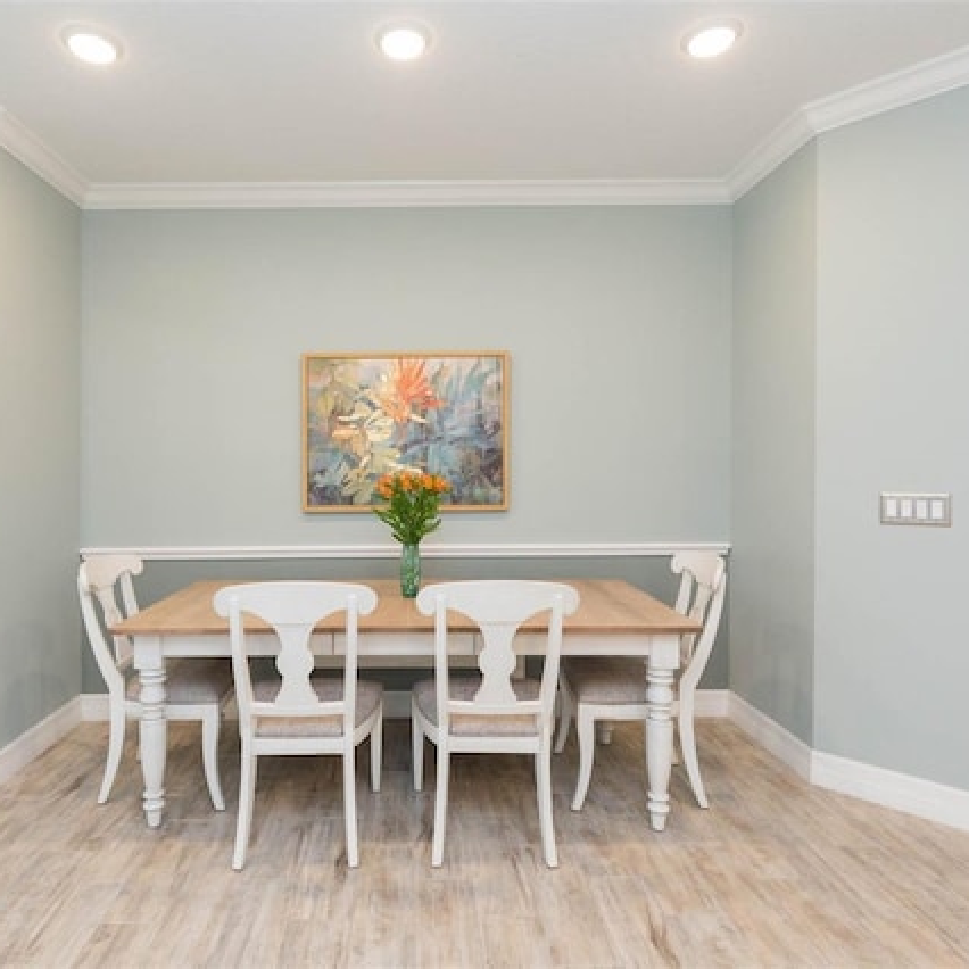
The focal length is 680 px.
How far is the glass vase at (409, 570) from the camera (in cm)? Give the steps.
Edge pixels: (410, 542), (410, 598)
Real size ≈ 24.4 cm
Apparent size = 598 - 542 = 56 px
Depth = focal length × real size / apparent size = 680 × 24.4 / 56 = 296.3 cm
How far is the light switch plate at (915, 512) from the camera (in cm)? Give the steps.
Edge pixels: (878, 509), (951, 510)
Real size ≈ 27.2 cm
Apparent size = √((951 - 878)² + (510 - 509)²) = 73 px
Depth = focal length × real size / apparent size = 680 × 27.2 / 73 = 253.4 cm
